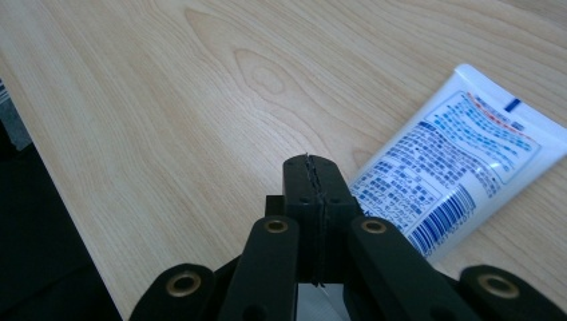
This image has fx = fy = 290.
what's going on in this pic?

a black gripper is pointing at a light wood-grain table where a white tube with blue printing is lying.

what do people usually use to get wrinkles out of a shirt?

an iron

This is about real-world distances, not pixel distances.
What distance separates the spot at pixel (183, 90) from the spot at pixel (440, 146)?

144 mm

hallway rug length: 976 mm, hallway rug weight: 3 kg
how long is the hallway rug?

the hallway rug is 976 mm long.

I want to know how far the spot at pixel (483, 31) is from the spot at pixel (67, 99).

257 mm

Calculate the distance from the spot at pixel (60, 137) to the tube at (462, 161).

220 mm

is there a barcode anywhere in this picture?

yes, there's a barcode in view.

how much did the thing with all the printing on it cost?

can't tell from a photo

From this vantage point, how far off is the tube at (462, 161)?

124 mm

